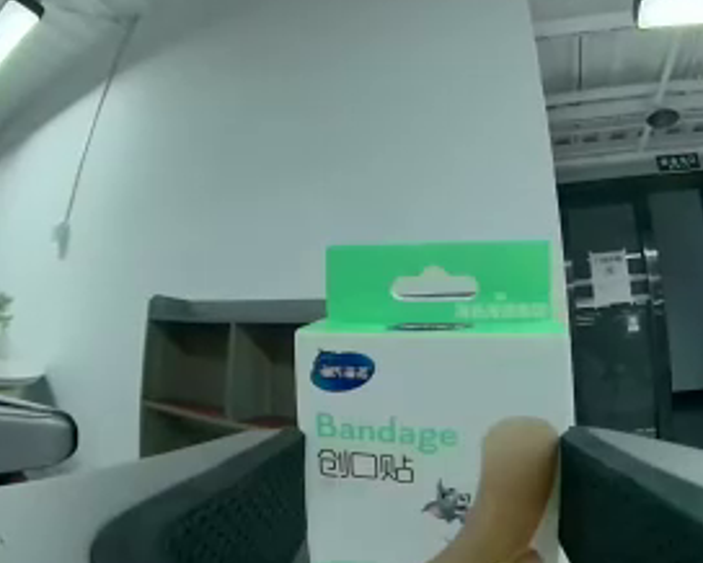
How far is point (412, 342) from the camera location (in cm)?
9.0

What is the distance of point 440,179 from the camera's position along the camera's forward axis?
0.787 m

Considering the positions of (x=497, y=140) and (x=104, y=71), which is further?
(x=104, y=71)

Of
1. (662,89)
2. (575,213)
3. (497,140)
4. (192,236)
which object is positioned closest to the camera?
(497,140)

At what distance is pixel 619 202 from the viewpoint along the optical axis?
287.0 centimetres

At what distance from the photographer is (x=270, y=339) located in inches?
35.58

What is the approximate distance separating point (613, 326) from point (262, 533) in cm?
344.4

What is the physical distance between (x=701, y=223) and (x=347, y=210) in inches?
134.22

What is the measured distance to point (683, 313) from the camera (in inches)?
98.02

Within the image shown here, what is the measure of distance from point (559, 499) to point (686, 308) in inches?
141.63

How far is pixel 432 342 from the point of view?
0.288ft

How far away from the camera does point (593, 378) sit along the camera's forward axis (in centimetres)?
276.0

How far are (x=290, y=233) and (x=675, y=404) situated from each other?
3.289 meters

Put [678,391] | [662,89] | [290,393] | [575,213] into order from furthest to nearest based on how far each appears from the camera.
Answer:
[575,213]
[678,391]
[662,89]
[290,393]

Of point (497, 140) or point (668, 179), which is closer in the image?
point (497, 140)

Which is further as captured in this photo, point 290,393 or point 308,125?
point 308,125

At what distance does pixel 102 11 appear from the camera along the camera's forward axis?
5.878 ft

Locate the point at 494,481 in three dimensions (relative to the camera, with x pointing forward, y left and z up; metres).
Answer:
(0.084, -0.032, -0.049)

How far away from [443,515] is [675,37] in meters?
2.305

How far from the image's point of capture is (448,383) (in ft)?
0.281

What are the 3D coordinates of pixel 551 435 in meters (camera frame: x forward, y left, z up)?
(0.080, -0.045, -0.037)

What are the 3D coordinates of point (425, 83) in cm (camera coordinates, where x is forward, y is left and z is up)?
(85.2, -16.6, 47.7)

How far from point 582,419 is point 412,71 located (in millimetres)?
3037
